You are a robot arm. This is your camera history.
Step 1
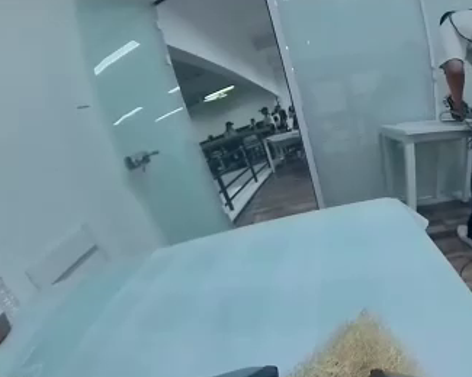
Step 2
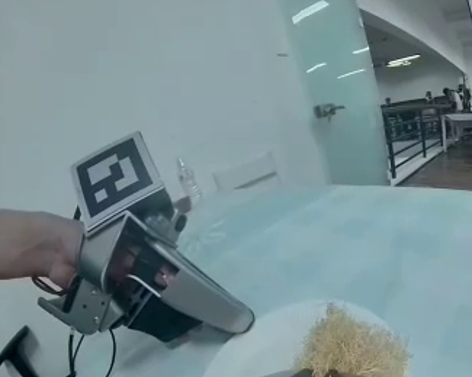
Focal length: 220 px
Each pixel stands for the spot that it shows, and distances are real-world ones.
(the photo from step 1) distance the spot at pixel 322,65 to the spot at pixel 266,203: 1.72m
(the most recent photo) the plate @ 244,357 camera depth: 0.15m
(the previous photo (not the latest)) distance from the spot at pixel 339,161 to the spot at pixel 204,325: 1.67m
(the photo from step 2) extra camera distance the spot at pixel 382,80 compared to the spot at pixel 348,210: 3.71m
